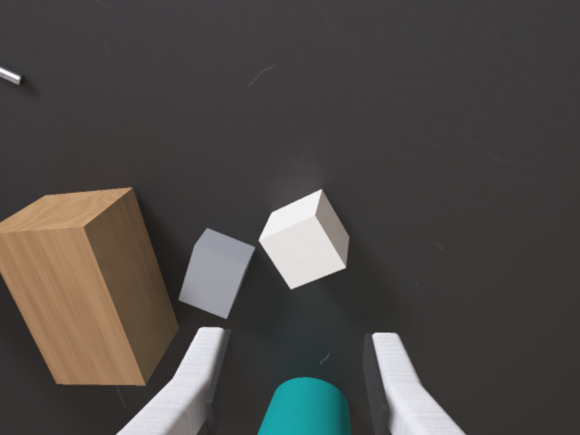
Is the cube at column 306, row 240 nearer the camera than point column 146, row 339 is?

Yes.

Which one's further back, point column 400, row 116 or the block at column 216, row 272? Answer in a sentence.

Between the block at column 216, row 272 and point column 400, row 116, the one that lies farther from the camera is the block at column 216, row 272.

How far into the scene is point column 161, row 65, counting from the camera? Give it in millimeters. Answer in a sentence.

In this image, the depth of point column 161, row 65 is roughly 211 millimeters.

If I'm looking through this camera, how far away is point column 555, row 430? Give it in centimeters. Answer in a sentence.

Point column 555, row 430 sits 26.8 centimeters from the camera.

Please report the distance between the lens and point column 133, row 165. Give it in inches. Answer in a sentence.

The depth of point column 133, row 165 is 9.3 inches.

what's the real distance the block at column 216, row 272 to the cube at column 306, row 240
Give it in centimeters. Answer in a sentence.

The estimated distance from the cube at column 306, row 240 to the block at column 216, row 272 is 5.8 centimeters.

